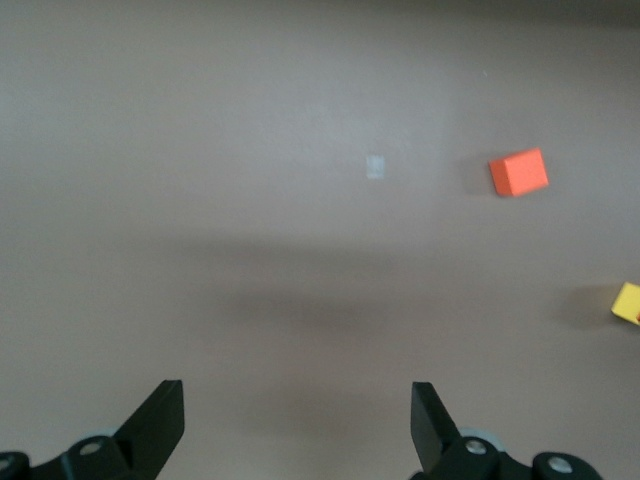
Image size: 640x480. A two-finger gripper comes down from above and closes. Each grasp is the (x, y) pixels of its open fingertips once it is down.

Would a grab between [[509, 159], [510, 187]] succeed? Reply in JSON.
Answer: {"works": false, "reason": "too_narrow"}

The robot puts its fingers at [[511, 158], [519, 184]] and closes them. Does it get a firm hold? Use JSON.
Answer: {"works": false, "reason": "too_narrow"}

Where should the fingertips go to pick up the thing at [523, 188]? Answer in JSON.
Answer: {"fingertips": [[504, 142], [523, 201]]}

